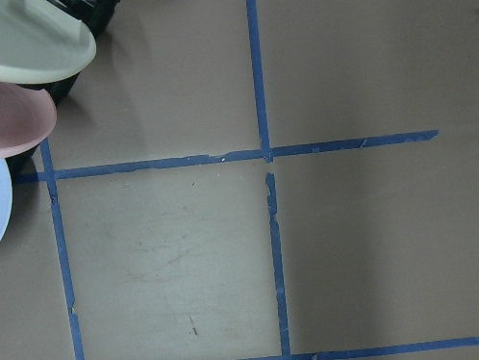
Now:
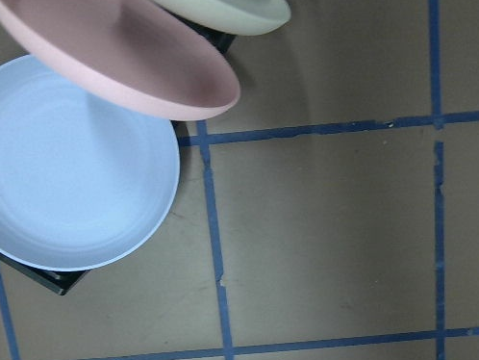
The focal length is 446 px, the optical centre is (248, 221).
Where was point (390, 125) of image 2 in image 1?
[223, 159]
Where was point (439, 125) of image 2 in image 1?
[269, 158]
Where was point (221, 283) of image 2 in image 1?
[73, 311]
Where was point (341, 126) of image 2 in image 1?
[177, 161]
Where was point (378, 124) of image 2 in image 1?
[211, 158]
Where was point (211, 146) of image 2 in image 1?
[57, 181]
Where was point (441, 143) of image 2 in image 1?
[271, 175]
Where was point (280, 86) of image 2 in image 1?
[117, 125]
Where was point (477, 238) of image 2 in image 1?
[316, 265]
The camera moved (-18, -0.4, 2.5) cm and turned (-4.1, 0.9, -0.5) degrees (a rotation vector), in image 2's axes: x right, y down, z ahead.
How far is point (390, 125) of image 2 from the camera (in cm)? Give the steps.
In image 1: (223, 159)
Lens distortion: small
With the camera's turn undone = (223, 159) rotated by (4.1, -0.9, 0.5) degrees = (216, 126)
Shift in x = 216 - 390 = -174 px
Pixels from centre = 216 - 248 = -32 px
Depth = (focal length * move right - pixels from centre * move ahead) / shift = (446 * (-18) - (-32) * 2.5) / (-174) = (-8028 - (-80)) / (-174) = -7948 / (-174) = 45.7 cm
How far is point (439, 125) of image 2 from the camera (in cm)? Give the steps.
In image 1: (269, 158)
Lens distortion: small
With the camera's turn undone = (269, 158) rotated by (4.1, -0.9, 0.5) degrees = (263, 125)
Shift in x = 263 - 439 = -176 px
Pixels from centre = 263 - 248 = 15 px
Depth = (focal length * move right - pixels from centre * move ahead) / shift = (446 * (-18) - 15 * 2.5) / (-176) = (-8028 - 37.5) / (-176) = -8065.5 / (-176) = 45.8 cm
